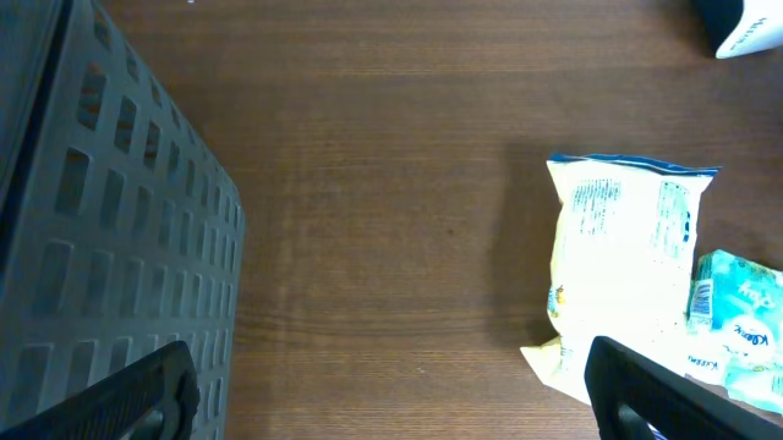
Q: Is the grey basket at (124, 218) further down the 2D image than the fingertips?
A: No
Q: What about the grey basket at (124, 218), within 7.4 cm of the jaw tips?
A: No
